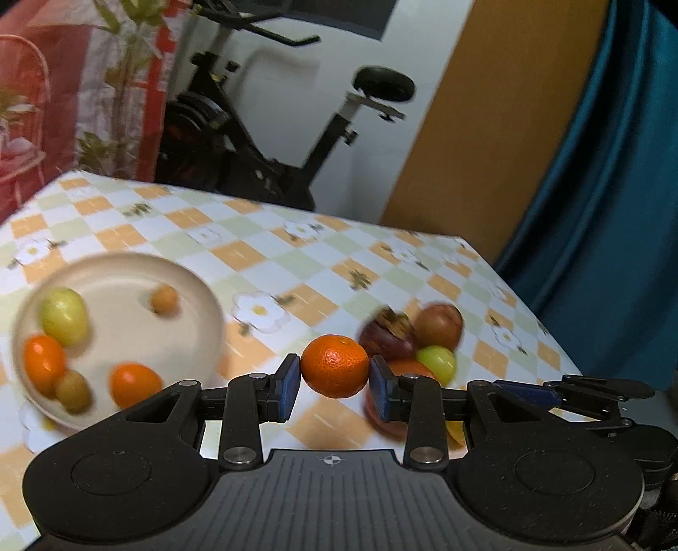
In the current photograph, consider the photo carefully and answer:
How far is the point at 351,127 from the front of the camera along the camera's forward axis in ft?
3.877

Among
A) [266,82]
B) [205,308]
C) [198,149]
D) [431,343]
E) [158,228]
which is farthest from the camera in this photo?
[266,82]

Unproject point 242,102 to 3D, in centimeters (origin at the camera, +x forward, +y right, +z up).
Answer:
(120.7, -40.0, 82.2)

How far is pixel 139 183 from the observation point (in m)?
0.451

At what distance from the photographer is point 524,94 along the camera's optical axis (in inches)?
19.86

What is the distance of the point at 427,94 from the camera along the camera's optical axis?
1048mm

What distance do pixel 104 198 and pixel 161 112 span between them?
0.756 meters

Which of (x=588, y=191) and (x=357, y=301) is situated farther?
(x=588, y=191)

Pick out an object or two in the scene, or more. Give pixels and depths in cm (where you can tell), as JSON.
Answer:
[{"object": "mandarin", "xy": [335, 371], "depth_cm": 14.5}, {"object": "cream plate", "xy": [127, 276], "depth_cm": 26.9}, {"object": "blue curtain", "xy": [615, 170]}]

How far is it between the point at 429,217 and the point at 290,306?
0.506 meters

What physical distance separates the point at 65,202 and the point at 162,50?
777mm

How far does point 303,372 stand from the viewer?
153mm

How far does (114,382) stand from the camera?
0.163 metres

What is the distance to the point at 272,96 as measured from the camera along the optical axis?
1.172 meters

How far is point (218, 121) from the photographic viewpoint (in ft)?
3.217

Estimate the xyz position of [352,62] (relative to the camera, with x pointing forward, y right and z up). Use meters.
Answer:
(1.037, 0.081, 0.894)

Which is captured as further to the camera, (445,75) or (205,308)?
(445,75)

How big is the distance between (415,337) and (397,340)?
0.023 metres
